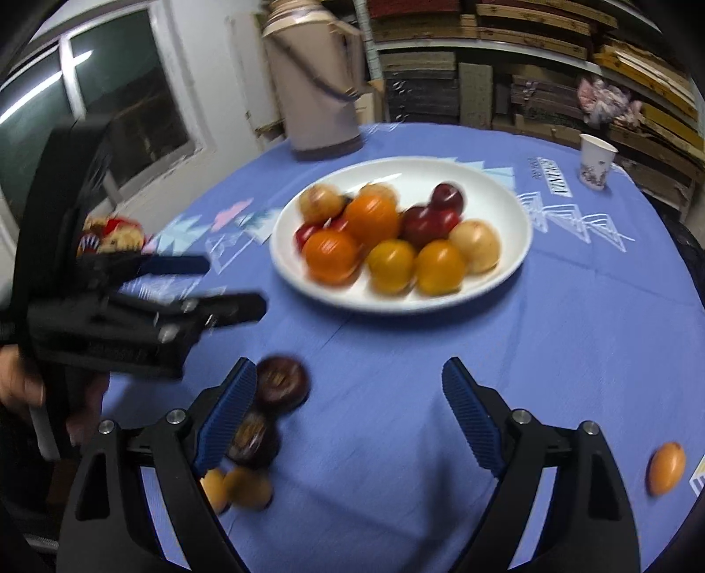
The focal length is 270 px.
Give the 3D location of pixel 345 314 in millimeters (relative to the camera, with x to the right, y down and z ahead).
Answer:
(-3, 20, 217)

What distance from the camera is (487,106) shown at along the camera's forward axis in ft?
3.186

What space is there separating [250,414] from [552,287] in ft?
0.850

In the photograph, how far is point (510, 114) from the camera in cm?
104.2

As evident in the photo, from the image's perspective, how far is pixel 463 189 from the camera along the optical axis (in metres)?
0.293

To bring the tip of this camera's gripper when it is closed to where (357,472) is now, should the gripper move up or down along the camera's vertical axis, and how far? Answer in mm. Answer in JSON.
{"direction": "down", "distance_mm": 69}

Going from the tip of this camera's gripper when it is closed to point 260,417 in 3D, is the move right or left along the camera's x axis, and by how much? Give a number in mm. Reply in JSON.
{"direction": "left", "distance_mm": 56}

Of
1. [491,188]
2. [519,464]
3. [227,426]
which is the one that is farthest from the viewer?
[491,188]

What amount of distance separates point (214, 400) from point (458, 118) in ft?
4.928

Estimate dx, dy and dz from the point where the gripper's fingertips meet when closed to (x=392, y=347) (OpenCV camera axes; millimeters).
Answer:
(30, 4, 59)

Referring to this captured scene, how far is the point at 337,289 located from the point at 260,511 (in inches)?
7.05

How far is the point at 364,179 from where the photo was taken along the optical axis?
0.340 metres

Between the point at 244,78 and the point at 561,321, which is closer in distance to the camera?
the point at 561,321

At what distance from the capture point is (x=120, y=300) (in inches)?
3.39

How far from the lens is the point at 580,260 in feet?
0.664

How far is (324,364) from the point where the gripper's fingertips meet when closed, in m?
0.064

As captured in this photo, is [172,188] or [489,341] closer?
[489,341]

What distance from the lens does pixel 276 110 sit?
141.5 centimetres

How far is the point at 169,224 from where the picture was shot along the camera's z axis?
41.6 cm

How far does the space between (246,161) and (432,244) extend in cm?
156.3

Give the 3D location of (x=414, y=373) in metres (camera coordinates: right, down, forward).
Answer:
(0.044, 0.055, 0.171)

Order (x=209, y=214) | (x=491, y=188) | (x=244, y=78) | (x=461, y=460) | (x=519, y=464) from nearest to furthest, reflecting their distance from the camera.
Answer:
(x=519, y=464)
(x=461, y=460)
(x=491, y=188)
(x=209, y=214)
(x=244, y=78)

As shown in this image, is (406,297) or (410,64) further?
(410,64)

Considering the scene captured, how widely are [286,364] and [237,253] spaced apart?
0.651ft

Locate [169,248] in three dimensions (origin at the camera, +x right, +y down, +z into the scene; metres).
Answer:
(-0.289, -0.068, 0.364)

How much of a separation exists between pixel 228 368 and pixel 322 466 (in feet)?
0.365

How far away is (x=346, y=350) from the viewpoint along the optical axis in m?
0.194
